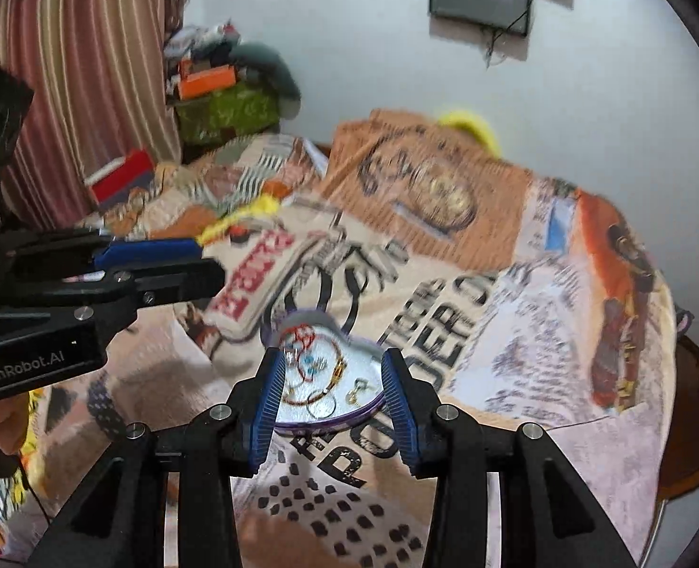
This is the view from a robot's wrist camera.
> Find the depth of the printed bedspread located at (505, 351).
A. 9.6 inches B. 66.5 inches C. 18.4 inches D. 34.9 inches
A. 9.6 inches
> Find the depth of the surface at (339, 307).
A. 10.7 inches B. 6.4 inches
A. 10.7 inches
> Find the depth of the surface at (411, 128).
A. 13.2 inches B. 28.8 inches C. 8.9 inches D. 19.5 inches
D. 19.5 inches
